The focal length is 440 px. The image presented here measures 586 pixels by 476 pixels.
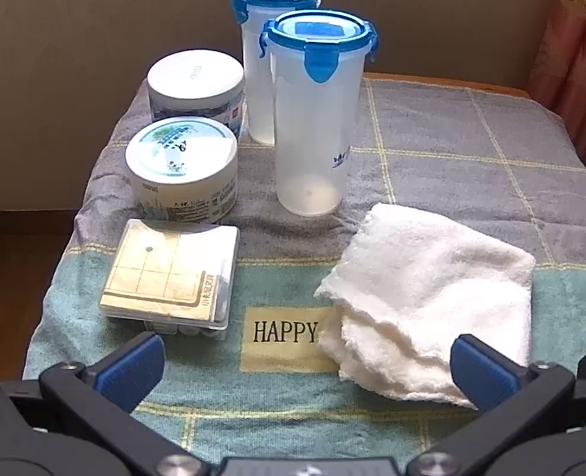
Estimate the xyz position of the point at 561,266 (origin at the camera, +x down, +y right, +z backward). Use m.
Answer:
(0.029, 0.257, -0.367)

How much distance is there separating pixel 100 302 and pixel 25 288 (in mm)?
887

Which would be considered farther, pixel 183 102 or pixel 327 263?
pixel 183 102

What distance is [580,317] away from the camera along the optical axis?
328 mm

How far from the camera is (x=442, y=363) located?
0.281 m

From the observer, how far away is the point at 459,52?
0.778 m

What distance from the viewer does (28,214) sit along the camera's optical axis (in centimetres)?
104.5

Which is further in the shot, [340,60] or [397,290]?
[397,290]

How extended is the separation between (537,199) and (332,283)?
0.276 metres

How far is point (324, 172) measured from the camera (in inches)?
14.08

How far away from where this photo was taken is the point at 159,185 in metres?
0.343

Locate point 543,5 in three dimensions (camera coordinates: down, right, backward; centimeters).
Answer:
(-46.7, 49.9, -69.0)

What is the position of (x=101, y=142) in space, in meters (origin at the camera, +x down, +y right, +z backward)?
(-0.209, -0.425, -0.896)

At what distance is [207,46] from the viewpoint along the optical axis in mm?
753

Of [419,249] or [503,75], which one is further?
[503,75]

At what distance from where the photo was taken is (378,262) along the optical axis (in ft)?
1.104

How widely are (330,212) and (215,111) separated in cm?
15.1

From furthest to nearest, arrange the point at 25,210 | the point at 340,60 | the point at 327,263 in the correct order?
the point at 25,210 > the point at 327,263 > the point at 340,60

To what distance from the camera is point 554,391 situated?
83mm

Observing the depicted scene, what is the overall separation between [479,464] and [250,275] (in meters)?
0.304

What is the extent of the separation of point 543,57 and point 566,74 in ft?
0.194

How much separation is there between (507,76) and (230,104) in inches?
26.73

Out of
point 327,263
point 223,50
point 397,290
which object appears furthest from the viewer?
point 223,50
